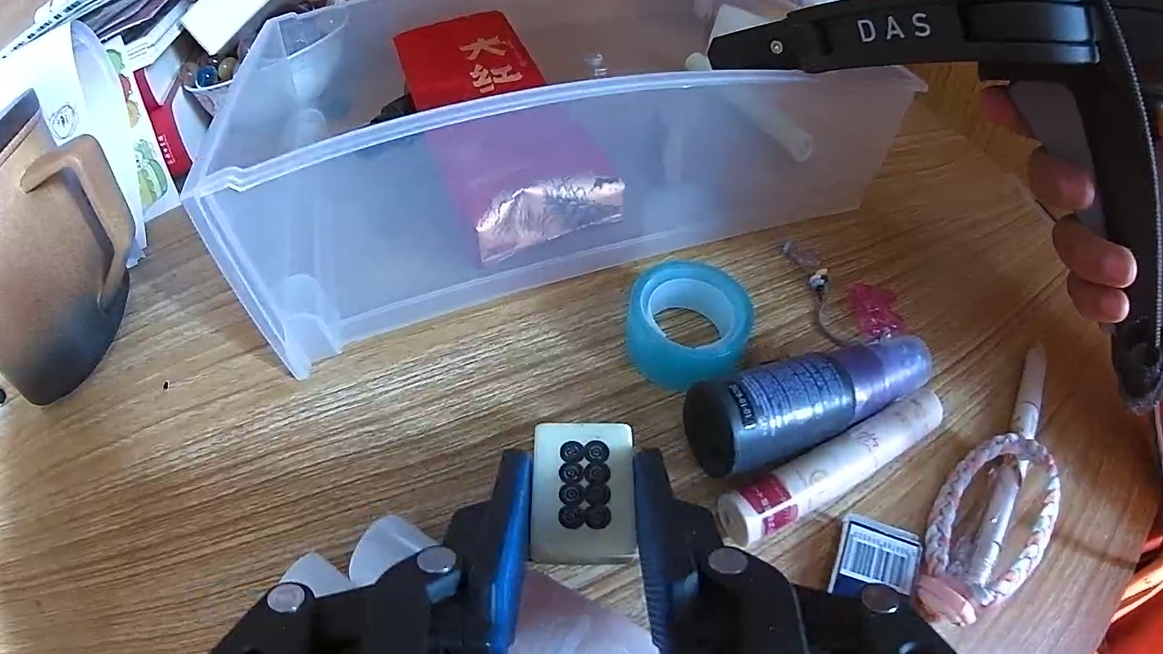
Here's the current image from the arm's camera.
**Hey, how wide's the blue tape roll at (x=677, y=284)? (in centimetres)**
3.7

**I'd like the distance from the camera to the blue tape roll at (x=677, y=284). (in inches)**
6.2

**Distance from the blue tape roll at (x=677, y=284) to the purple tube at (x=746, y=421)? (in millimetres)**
58

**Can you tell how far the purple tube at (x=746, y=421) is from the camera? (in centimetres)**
11.5

